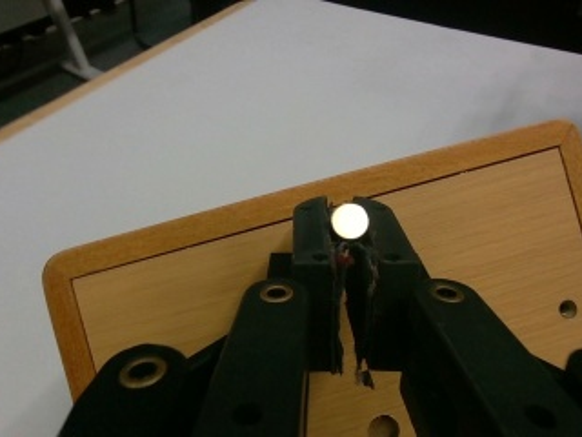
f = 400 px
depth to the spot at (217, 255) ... 4 in.
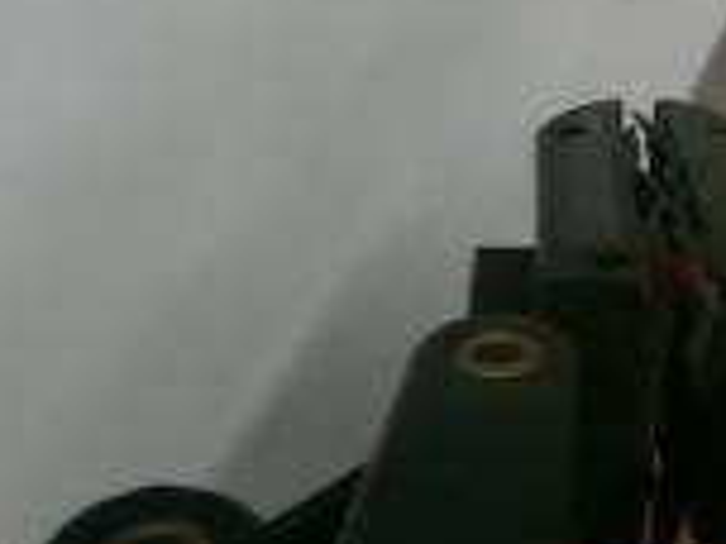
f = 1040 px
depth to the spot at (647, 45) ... 6 in.
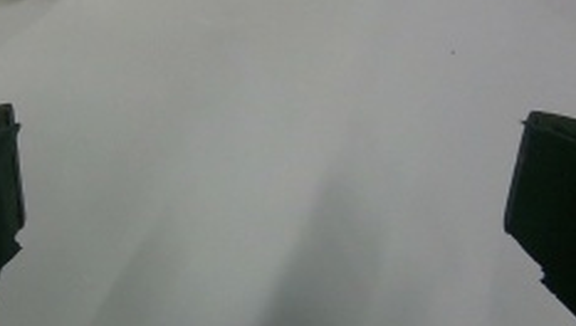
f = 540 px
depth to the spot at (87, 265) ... 5 in.
